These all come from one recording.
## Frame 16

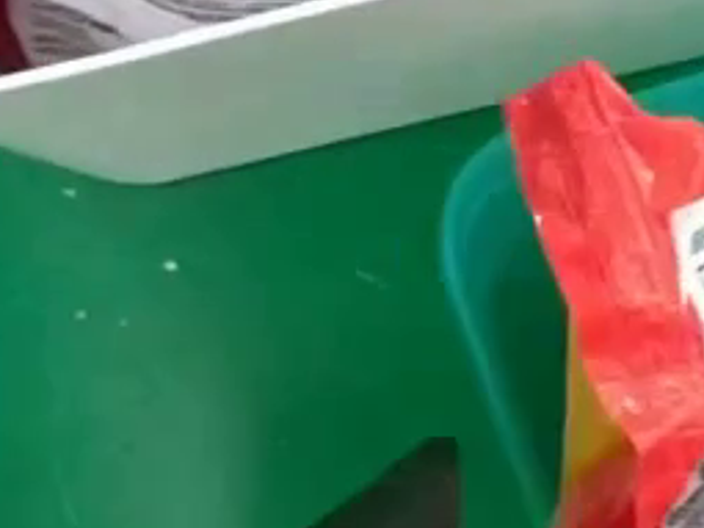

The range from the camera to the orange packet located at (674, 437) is 3.5 in.
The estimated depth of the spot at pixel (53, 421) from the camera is 8.0 in.
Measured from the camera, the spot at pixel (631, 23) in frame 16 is 6.3 in away.
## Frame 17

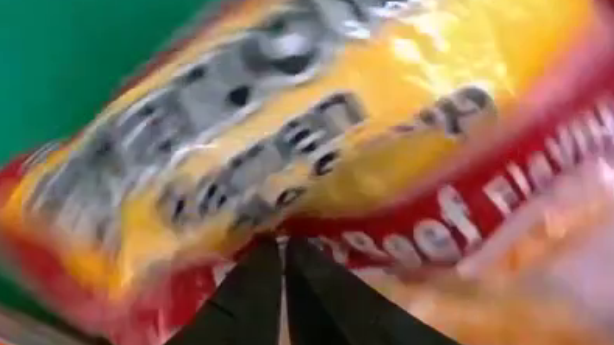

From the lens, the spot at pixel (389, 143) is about 4.0 in away.
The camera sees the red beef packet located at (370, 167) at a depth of 4.1 in.
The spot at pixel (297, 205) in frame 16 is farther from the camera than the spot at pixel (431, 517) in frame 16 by 4.7 in.
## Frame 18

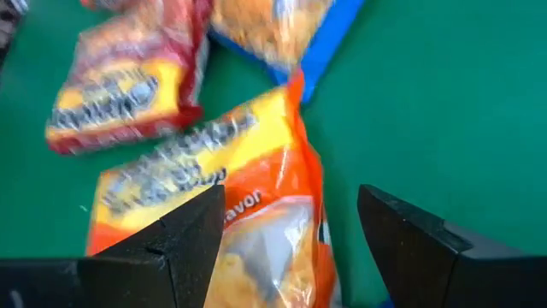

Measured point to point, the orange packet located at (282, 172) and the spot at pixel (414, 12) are 4.7 in apart.
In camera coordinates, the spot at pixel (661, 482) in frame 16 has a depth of 3.5 in.
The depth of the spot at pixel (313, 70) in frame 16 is 5.8 in.
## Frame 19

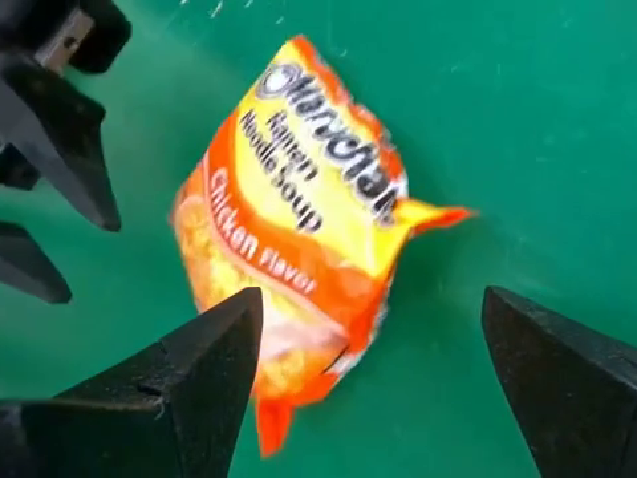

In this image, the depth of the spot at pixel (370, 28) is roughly 8.0 in.
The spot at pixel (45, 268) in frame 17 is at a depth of 4.5 in.
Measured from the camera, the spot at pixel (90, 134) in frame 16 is 6.2 in away.
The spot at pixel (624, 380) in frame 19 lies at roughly 2.3 in from the camera.
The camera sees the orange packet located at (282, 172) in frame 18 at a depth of 4.2 in.
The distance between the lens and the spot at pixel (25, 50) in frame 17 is 5.0 in.
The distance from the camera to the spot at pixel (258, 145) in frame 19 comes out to 6.4 in.
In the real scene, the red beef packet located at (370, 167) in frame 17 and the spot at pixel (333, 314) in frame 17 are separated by 1.6 in, point to point.
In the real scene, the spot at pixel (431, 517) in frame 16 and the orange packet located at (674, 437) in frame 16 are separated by 1.1 in, point to point.
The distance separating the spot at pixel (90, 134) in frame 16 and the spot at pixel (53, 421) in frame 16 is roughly 2.9 in.
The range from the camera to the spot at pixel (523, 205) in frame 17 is 4.5 in.
